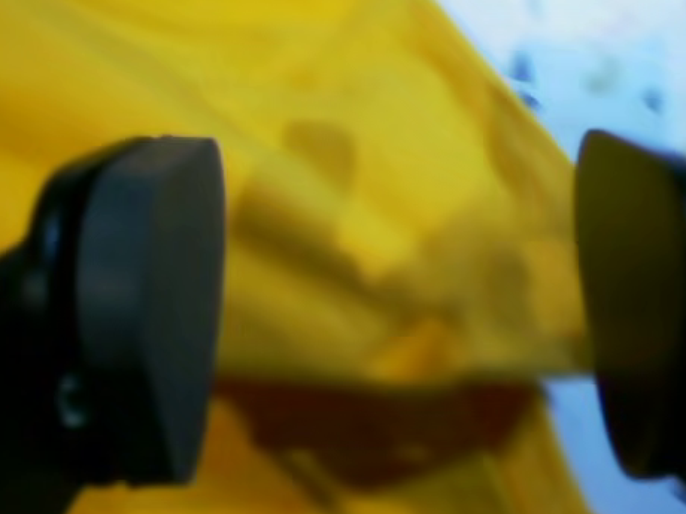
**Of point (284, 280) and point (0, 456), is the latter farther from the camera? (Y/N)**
N

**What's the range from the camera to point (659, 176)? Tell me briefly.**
8.6 cm.

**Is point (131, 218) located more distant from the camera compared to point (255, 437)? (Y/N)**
N

